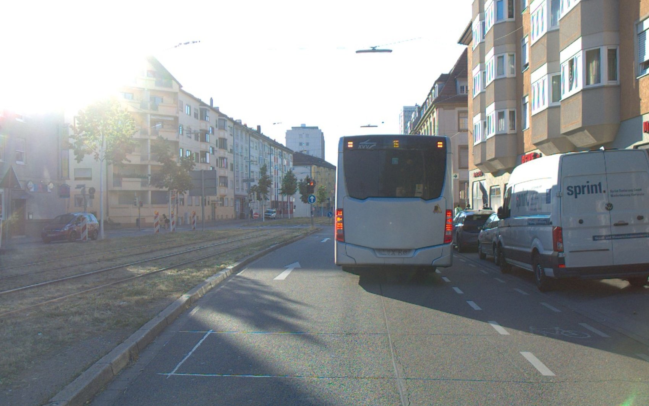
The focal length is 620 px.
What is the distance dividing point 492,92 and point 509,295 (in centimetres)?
2336

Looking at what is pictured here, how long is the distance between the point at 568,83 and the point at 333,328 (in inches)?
656

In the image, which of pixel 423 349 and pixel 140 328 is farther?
pixel 140 328

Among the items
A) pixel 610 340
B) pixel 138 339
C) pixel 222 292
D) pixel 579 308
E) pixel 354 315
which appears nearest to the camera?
pixel 138 339

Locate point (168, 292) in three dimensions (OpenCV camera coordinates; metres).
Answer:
(-2.78, 1.51, 11.03)

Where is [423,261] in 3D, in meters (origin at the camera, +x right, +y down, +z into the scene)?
(2.05, 1.15, 12.82)

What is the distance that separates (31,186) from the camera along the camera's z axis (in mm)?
42282

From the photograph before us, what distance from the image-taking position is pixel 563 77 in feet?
72.8

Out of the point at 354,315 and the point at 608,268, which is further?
the point at 608,268

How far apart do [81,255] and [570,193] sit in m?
17.1

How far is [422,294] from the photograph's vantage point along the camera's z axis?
1175cm

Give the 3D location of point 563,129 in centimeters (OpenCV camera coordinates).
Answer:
(902, -262, 2319)

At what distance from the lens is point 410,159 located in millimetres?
12911

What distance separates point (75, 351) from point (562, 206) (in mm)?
8295

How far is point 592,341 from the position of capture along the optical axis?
293 inches

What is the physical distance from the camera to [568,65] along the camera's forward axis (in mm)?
21534

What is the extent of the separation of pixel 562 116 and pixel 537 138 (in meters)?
3.02

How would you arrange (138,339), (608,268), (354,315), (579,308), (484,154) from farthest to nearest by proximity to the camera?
(484,154) > (608,268) > (579,308) > (354,315) > (138,339)

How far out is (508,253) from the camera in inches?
593

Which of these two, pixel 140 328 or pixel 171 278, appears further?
pixel 171 278

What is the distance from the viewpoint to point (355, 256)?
13.0 meters

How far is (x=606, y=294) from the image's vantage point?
36.4ft

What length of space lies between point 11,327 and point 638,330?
323 inches
